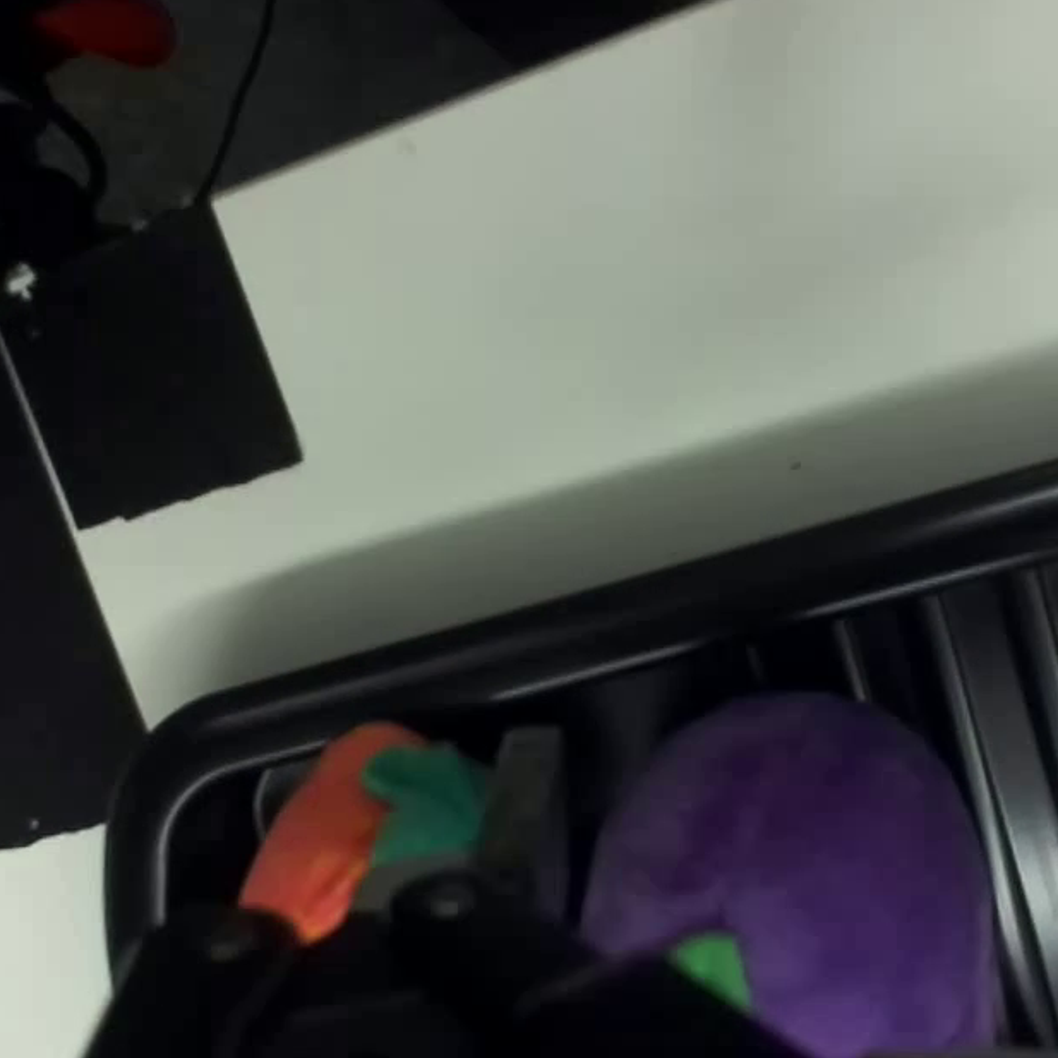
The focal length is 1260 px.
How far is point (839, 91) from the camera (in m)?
0.214
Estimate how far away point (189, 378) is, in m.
0.240
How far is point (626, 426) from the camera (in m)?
0.231
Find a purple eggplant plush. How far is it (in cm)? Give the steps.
Position in the image: (791, 835)
Edges: (640, 780), (992, 958)
Span in the image = √((992 - 640)² + (958 - 780)²) = 394 px
Physical span ≈ 5.9 cm
Distance from the camera = focal length · physical span / span in the image = 1260 · 5.9 / 394 = 18.9 cm
